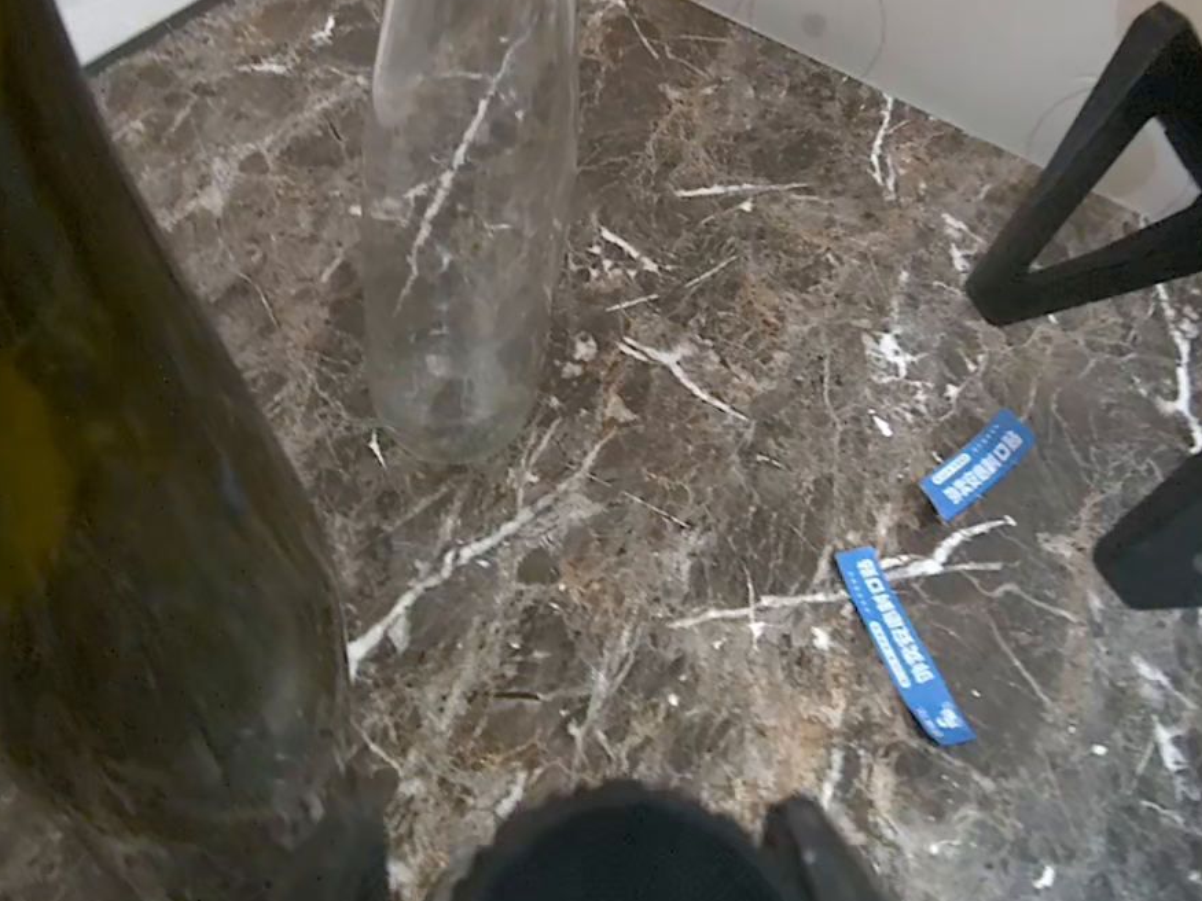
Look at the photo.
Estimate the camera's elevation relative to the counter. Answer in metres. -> Roughly 0.341 m
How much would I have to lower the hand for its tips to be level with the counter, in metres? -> Roughly 0.237 m
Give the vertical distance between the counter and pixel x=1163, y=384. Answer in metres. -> Roughly 0.000 m
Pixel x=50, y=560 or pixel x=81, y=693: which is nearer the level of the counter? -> Pixel x=81, y=693
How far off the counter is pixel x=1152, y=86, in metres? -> Roughly 0.231 m
